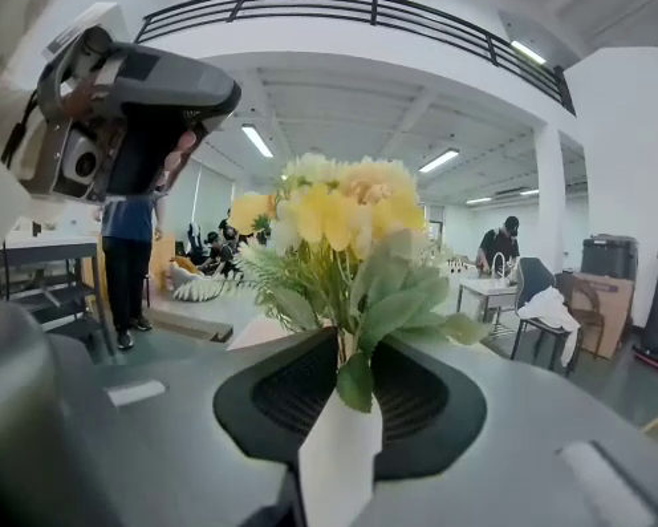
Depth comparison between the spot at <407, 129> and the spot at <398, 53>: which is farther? the spot at <407, 129>
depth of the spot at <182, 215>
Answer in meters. roughly 3.96 m
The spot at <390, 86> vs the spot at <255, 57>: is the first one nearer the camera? no
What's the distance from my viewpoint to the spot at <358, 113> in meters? roughly 2.30 m
